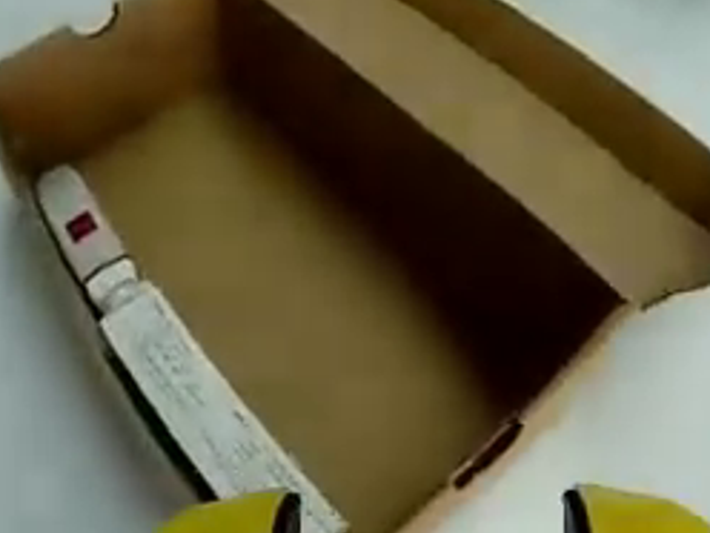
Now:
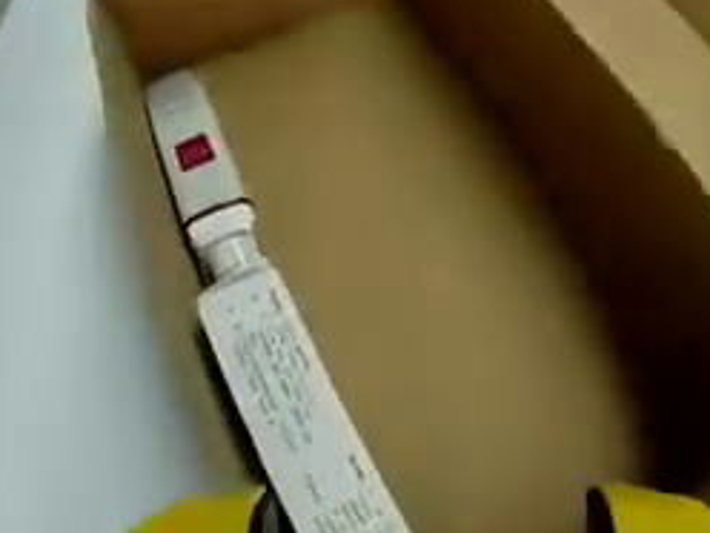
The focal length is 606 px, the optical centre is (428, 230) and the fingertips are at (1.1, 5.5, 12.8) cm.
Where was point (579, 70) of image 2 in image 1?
[383, 114]
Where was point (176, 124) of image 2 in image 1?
[63, 207]
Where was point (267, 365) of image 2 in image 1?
[159, 356]
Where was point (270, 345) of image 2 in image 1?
[160, 342]
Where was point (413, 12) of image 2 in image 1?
[241, 90]
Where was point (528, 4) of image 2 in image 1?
[331, 68]
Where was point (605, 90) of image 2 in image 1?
[408, 127]
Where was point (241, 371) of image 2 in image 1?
[141, 364]
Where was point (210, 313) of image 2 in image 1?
[111, 327]
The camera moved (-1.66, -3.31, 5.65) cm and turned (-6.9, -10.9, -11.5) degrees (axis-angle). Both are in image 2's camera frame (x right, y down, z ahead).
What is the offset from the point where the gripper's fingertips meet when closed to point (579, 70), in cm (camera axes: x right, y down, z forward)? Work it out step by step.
Same point in image 1: (383, 114)
Lens distortion: too large to triangulate
Estimated depth ≈ 20.1 cm
Right of the camera ≈ 5.2 cm
Down from the camera ≈ -5.6 cm
From the fingertips = (right, down, depth) - fingertips = (5.2, -5.6, 20.1) - (1.1, 5.5, 12.8) = (4.1, -11.1, 7.3) cm
Between the fingers? no
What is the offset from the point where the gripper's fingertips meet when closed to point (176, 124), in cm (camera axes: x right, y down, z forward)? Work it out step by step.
Same point in image 1: (63, 207)
Lens distortion: too large to triangulate
Estimated depth ≈ 23.9 cm
Right of the camera ≈ -10.7 cm
Down from the camera ≈ -4.5 cm
From the fingertips = (right, down, depth) - fingertips = (-10.7, -4.5, 23.9) - (1.1, 5.5, 12.8) = (-11.8, -10.0, 11.1) cm
Between the fingers? no
